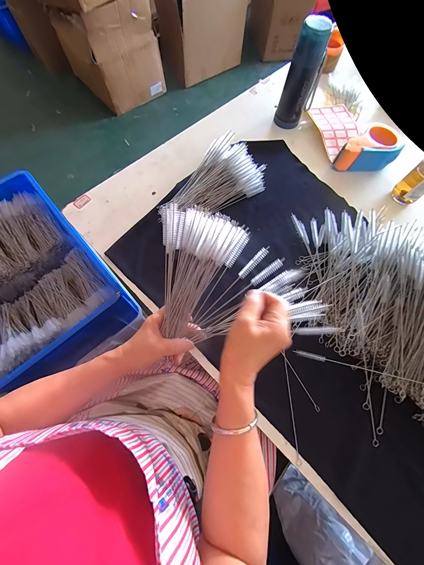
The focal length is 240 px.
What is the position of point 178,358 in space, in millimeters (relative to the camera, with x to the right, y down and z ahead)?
(-53, 122, 375)

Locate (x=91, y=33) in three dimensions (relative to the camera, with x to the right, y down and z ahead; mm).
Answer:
(-615, -1272, 1201)

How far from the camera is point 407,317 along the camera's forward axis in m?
0.40

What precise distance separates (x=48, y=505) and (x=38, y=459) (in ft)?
0.13

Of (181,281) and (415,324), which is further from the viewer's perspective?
(415,324)

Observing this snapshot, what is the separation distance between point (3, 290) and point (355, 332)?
3.352 ft

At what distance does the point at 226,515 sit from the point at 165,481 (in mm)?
79

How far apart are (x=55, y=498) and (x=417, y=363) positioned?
491mm

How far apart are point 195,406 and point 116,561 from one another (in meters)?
0.29

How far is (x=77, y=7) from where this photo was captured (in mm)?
1320

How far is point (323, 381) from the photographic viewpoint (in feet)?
1.64

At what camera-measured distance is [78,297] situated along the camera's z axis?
2.479 ft

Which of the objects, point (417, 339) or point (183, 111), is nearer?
point (417, 339)

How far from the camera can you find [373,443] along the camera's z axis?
15.62 inches

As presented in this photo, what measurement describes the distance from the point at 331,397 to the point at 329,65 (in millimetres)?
936

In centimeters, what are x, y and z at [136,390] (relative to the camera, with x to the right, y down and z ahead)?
(-14.2, 20.4, 44.2)

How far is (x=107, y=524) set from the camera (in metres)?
0.18

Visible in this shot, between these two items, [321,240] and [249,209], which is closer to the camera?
[321,240]

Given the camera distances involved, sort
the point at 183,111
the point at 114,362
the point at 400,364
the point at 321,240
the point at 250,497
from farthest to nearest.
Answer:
the point at 183,111
the point at 321,240
the point at 400,364
the point at 114,362
the point at 250,497

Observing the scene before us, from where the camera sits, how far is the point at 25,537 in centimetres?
15.9

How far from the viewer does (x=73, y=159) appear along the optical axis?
57.26 inches

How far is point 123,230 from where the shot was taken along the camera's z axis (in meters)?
0.51

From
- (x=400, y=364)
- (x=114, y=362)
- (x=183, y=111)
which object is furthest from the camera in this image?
(x=183, y=111)
